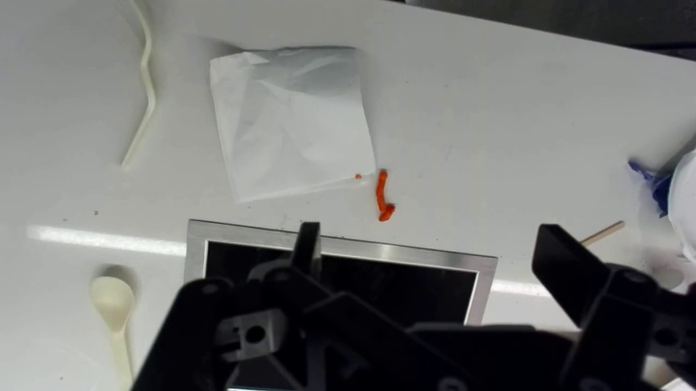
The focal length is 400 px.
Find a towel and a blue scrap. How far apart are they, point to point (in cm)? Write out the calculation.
Towel: pixel (296, 119), depth: about 33.3 cm
Blue scrap: pixel (660, 192), depth: about 37.0 cm
Difference in the image plane: about 33.8 cm
Depth difference = 37.0 - 33.3 = 3.7 cm
Distance = sqrt(difference in the image plane^2 + depth difference^2) = sqrt(33.8^2 + 3.7^2) = 34.0 cm
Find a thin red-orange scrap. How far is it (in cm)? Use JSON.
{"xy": [380, 192], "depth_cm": 35.4}
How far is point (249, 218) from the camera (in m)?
0.353
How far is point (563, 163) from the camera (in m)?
0.363
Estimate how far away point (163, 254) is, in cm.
35.5
